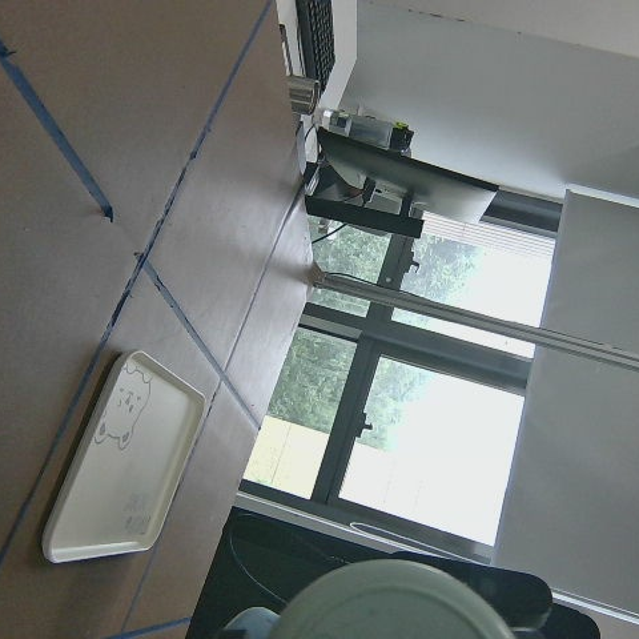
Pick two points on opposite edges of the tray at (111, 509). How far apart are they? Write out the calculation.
True size ≈ 22.4 cm
Edge pixels: (91, 557), (168, 370)
Size in the image = sqrt((168 - 91)^2 + (557 - 370)^2) = 202 px
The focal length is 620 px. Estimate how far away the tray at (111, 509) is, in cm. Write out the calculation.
Depth = focal length * true size / size in the image = 620 * 22.4 / 202 = 68.8 cm
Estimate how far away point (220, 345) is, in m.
0.95
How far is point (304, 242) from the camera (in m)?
1.30
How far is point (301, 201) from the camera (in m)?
1.20
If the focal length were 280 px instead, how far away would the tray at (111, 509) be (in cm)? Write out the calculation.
Depth = focal length * true size / size in the image = 280 * 22.4 / 202 = 31.0 cm
